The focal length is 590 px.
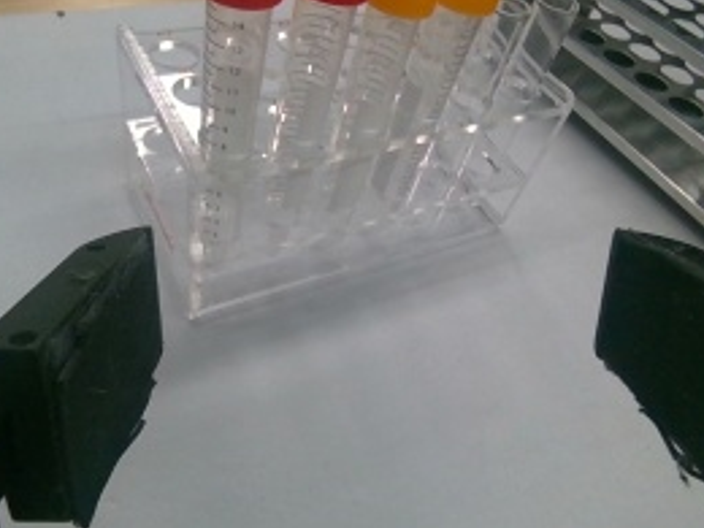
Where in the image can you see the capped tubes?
[342,79]

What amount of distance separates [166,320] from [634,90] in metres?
0.262

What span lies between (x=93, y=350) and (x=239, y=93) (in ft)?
0.340

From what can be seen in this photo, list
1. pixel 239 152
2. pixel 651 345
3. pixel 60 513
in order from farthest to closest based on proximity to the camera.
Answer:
pixel 239 152 → pixel 651 345 → pixel 60 513

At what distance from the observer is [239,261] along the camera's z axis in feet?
0.764

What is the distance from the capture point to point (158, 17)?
34.4 cm

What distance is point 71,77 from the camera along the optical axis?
11.45 inches

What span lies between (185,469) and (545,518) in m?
0.117

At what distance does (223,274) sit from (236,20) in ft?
0.369

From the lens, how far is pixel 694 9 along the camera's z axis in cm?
31.8

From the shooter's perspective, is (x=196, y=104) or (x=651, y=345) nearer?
(x=651, y=345)

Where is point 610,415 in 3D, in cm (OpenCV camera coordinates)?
(9.7, 5.7, 22.8)

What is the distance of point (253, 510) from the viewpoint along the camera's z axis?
6.93 inches

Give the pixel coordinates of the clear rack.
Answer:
(193, 266)

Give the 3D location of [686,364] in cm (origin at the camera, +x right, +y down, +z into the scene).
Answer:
(4.6, 1.4, 8.4)

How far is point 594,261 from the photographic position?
28.4cm

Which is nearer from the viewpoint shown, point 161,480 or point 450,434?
point 161,480

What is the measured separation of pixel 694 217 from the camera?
1.004 feet

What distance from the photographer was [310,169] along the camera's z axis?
190 mm
